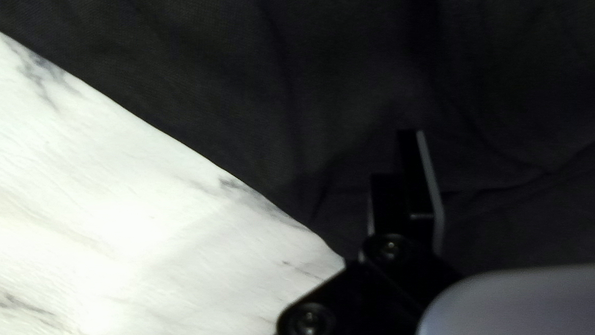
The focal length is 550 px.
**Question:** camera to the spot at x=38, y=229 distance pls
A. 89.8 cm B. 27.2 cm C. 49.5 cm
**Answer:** B

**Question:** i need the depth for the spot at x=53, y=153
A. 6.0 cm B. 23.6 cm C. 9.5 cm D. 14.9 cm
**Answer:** B

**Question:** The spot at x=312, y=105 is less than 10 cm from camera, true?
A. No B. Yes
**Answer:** A

